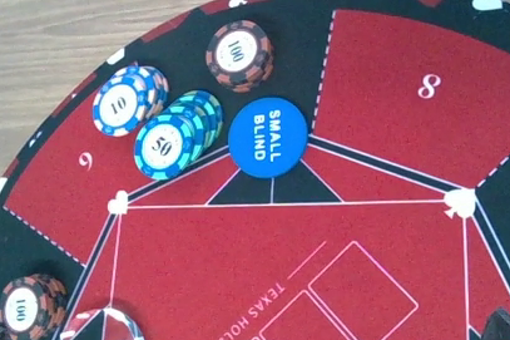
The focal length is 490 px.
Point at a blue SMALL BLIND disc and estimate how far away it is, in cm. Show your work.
Location: (268, 136)
Endpoints: (268, 98), (268, 178)
Apparent size = 178 - 98 = 80 px
Actual size: about 4.8 cm
Depth = focal length * actual size / apparent size = 490 * 4.8 / 80 = 29.4 cm
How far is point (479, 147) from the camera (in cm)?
24.6
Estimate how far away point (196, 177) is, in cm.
30.1
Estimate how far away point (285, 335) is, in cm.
26.1
